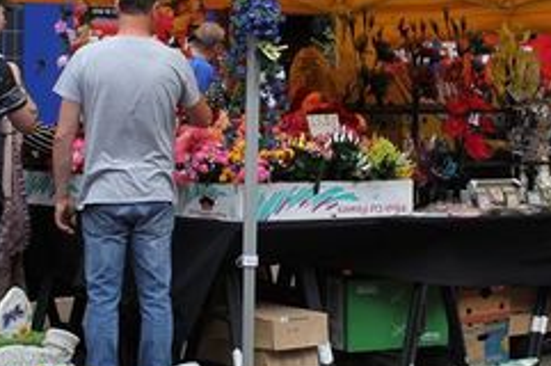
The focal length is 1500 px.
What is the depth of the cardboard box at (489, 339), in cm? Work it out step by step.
Edges: (464, 342), (510, 342)
Real span ≈ 23.9 cm
Span in pixels = 510 − 464 = 46 px
Distance = focal length × real span ÷ span in pixels = 1500 × 23.9 ÷ 46 = 779.3 cm
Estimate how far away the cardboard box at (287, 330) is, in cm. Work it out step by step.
Edges: (254, 327), (329, 329)
Real span ≈ 33.6 cm
Span in pixels = √((329 − 254)² + (329 − 327)²) = 75 px
Distance = focal length × real span ÷ span in pixels = 1500 × 33.6 ÷ 75 = 672.0 cm
